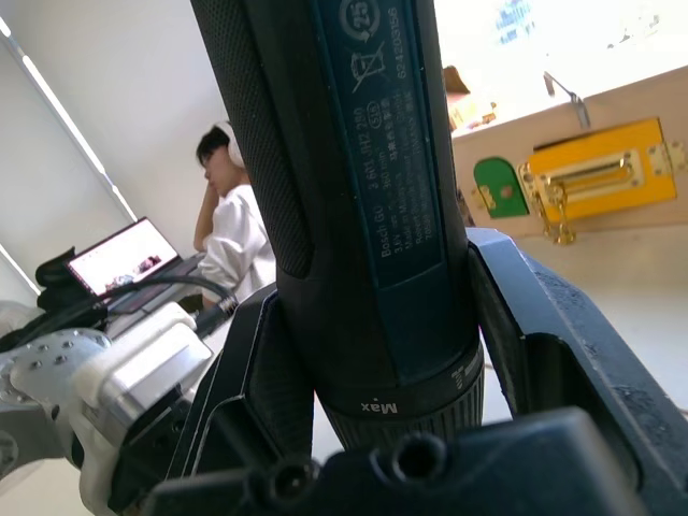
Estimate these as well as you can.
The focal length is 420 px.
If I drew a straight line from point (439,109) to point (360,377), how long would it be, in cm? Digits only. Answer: 4.7
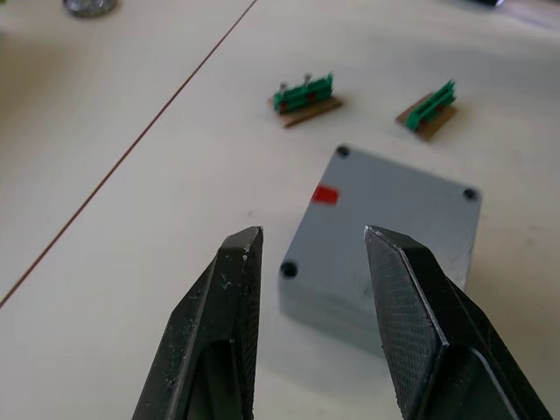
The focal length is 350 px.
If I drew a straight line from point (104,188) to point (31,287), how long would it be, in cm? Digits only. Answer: 7.2
